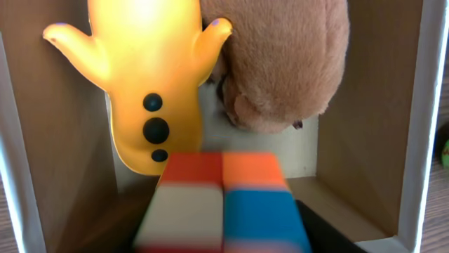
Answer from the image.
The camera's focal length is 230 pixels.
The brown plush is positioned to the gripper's right.
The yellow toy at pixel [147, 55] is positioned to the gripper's left.
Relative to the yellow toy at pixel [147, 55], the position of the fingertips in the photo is lower.
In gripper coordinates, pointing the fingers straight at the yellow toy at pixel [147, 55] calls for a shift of 4.1 centimeters to the left and 5.3 centimeters up.
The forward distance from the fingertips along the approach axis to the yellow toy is 5.6 centimeters.
